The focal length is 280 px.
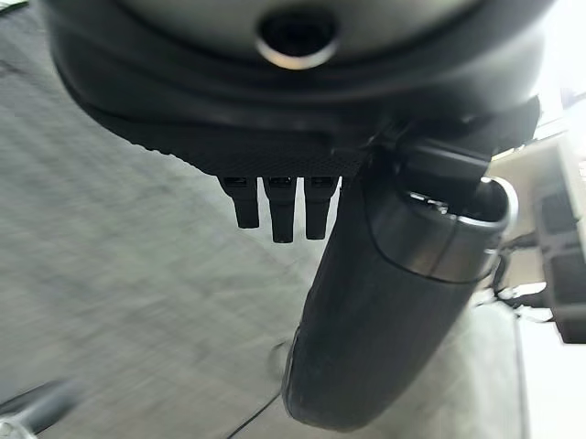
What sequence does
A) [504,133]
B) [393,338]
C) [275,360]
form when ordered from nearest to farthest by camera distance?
[504,133] → [393,338] → [275,360]

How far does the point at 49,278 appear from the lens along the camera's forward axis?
457 millimetres

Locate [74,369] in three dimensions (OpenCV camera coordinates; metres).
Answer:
(-0.385, 0.232, 0.458)

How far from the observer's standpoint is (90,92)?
2.40 inches

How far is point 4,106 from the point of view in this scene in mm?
451

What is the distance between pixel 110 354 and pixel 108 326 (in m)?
0.048

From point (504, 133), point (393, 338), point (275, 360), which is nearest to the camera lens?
point (504, 133)

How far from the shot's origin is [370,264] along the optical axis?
66 mm

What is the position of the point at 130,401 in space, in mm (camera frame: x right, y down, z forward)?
(-322, 313, 508)

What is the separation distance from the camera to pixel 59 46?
0.195 ft

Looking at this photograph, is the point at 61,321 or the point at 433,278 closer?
the point at 433,278

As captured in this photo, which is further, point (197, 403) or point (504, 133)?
point (197, 403)

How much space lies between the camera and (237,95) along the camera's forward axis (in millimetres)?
59

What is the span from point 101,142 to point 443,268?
677mm

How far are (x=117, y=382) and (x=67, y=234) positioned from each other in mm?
278

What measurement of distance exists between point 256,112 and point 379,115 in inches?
1.05

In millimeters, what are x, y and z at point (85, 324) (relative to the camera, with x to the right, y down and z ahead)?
(-383, 163, 481)

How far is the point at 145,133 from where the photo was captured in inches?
2.49

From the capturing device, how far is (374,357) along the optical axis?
136 millimetres

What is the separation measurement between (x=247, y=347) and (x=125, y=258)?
1.161 ft

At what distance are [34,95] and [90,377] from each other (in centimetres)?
50.2

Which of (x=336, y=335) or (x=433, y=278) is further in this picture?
(x=336, y=335)

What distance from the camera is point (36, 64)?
0.489 m
